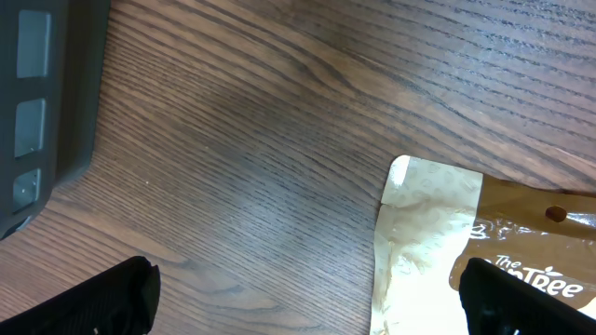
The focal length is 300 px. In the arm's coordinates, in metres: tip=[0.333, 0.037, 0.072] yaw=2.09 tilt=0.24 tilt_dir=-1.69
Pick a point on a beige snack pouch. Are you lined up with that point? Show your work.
Beige snack pouch: pixel (458, 215)
Going straight down, the gripper lands at: (325, 183)
Gap right in the image ≈ 0.071 m
Gap up in the image ≈ -0.011 m
Image right, in the arm's axes = (cos(yaw), sin(yaw)) = (cos(2.09), sin(2.09)) = (-0.496, 0.868)
Image up, in the arm's axes = (-sin(yaw), cos(yaw)) = (-0.868, -0.496)
Move = gap right * image right + gap up * image up = 0.071 * (-0.496, 0.868) + (-0.011) * (-0.868, -0.496) = (-0.026, 0.067) m
Goal = tip + move = (0.333, 0.037) + (-0.026, 0.067) = (0.307, 0.104) m
Length of the move = sqrt((-0.026)^2 + 0.067^2) = 0.072 m
Lined up (within 0.02 m)? 0.072 >= 0.02, so no
